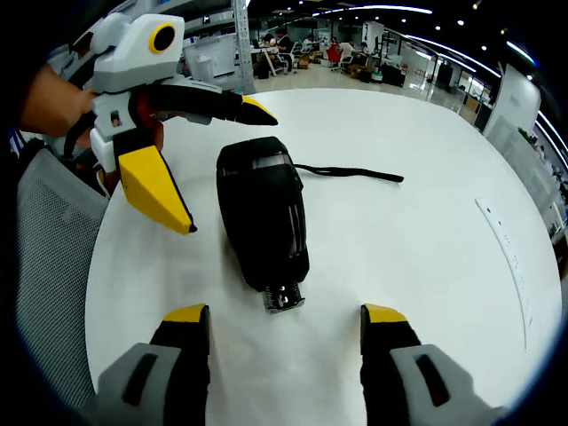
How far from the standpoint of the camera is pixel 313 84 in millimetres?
2525

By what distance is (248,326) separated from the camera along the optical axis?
0.12 meters

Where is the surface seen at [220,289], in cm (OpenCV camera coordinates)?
(-5.3, 5.7, 13.8)

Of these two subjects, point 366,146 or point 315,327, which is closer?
point 315,327

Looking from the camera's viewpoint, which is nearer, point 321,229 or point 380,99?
point 321,229

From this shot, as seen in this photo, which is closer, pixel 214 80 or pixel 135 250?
pixel 135 250

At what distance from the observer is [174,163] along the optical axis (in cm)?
24.4

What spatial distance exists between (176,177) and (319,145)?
205 millimetres

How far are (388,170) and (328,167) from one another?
8.2 cm

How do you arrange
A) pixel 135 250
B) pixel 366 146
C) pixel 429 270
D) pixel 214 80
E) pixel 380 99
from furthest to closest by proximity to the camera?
1. pixel 214 80
2. pixel 380 99
3. pixel 366 146
4. pixel 135 250
5. pixel 429 270

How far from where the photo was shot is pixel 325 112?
12.59 inches

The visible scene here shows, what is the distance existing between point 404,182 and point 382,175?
0.121 ft

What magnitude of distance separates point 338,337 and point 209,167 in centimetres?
24.1

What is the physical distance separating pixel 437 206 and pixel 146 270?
339mm

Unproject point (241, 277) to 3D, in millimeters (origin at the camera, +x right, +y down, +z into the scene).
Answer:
(-36, 47, 145)

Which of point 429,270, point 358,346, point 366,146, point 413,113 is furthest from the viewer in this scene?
point 413,113

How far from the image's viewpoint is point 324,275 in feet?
0.47

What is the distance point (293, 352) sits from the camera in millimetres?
109

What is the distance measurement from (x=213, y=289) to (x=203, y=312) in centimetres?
5.6

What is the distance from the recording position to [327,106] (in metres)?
0.34

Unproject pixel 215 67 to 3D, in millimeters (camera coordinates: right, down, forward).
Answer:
(-408, -878, 755)

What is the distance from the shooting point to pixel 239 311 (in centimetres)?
12.8

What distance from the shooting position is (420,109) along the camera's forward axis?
15.68 inches
